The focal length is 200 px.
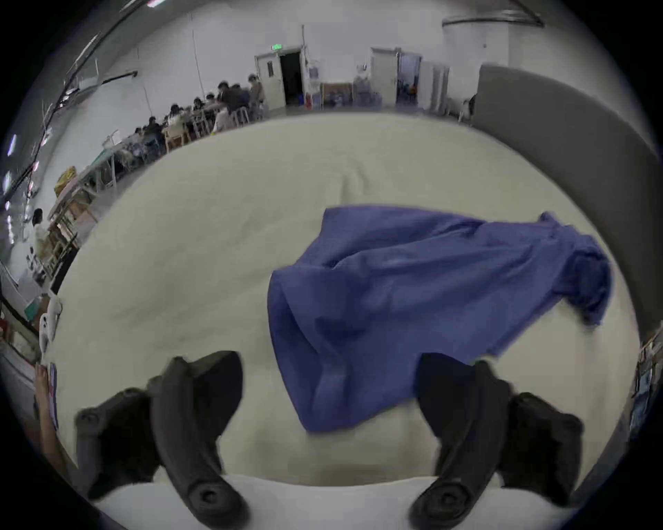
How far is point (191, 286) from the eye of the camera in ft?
0.59

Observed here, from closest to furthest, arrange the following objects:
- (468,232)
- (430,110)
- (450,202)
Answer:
1. (468,232)
2. (450,202)
3. (430,110)

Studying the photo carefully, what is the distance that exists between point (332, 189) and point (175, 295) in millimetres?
252

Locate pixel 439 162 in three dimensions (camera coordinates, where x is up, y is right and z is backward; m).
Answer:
(0.234, 0.242, -0.359)

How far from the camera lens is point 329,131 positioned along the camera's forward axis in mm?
521

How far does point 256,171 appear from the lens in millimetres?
351

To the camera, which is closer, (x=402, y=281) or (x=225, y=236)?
(x=402, y=281)

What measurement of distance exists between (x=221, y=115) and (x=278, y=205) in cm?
458.1

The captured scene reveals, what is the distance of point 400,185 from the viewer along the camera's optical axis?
0.936 ft

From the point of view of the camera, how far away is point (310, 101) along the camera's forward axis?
4.63 m

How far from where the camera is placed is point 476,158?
0.41 meters

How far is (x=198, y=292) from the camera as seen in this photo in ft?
0.58

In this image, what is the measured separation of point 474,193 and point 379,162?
192mm

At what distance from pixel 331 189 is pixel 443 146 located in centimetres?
44.8

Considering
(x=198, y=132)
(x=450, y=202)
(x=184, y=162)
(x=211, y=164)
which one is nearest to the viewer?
(x=450, y=202)

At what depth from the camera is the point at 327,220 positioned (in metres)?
0.23

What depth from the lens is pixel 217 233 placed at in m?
0.23

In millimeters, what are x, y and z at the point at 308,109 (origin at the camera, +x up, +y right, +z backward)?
(4458, -668, -4387)

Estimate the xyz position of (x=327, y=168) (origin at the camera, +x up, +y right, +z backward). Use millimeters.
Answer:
(178, -8, -330)

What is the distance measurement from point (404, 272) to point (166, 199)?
51.3 centimetres

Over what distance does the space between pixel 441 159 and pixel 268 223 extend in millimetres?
414

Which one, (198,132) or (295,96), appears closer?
(198,132)

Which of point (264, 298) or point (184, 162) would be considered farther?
point (184, 162)
